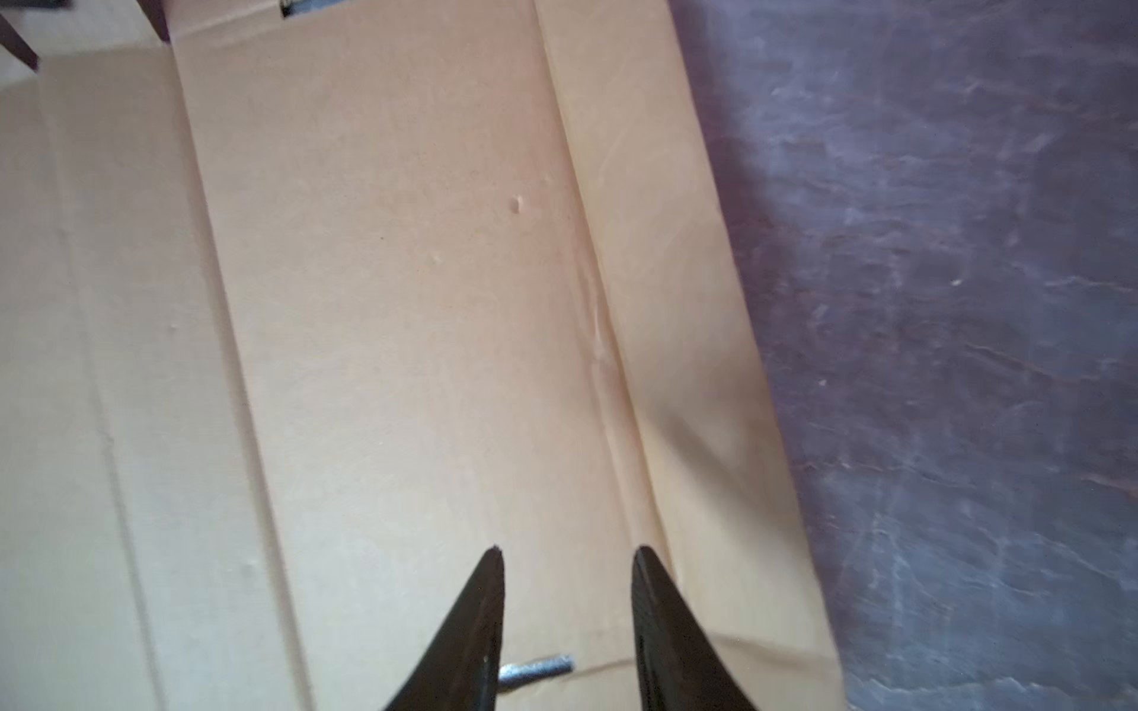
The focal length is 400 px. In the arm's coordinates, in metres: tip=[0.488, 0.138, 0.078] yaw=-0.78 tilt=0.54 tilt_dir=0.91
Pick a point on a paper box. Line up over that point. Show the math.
Paper box: pixel (401, 309)
Where the gripper would land: (575, 496)
Error right in the image ≈ -0.072 m
Error up in the image ≈ 0.070 m
Image right, in the arm's axes = (cos(yaw), sin(yaw)) = (cos(-0.78), sin(-0.78)) = (0.711, -0.703)
Image up, in the arm's axes = (-sin(yaw), cos(yaw)) = (0.703, 0.711)
Move = error right · image right + error up · image up = -0.072 · (0.711, -0.703) + 0.070 · (0.703, 0.711) = (-0.002, 0.100) m
New position = tip + move = (0.488, 0.138) + (-0.002, 0.100) = (0.486, 0.238) m
Length of the move = √((-0.002)² + 0.100²) = 0.100 m
Lined up to begin with (within 0.02 m)? 0.100 ≥ 0.02, so no
